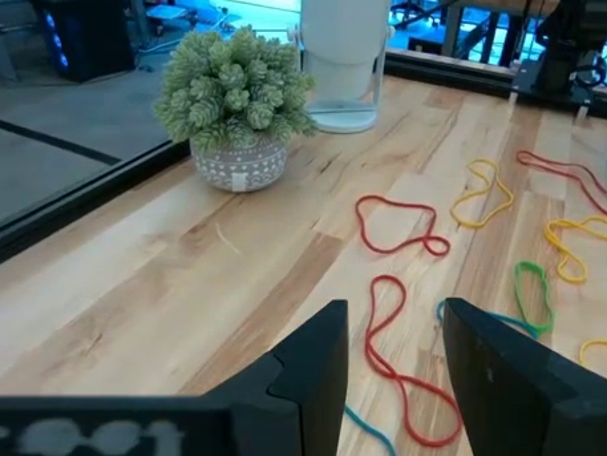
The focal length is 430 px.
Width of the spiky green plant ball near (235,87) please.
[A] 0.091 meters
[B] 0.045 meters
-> [A]
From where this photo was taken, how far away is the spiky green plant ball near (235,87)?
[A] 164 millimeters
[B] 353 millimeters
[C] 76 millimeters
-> [B]
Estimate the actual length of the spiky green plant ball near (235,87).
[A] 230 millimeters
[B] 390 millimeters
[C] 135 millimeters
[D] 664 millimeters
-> [C]
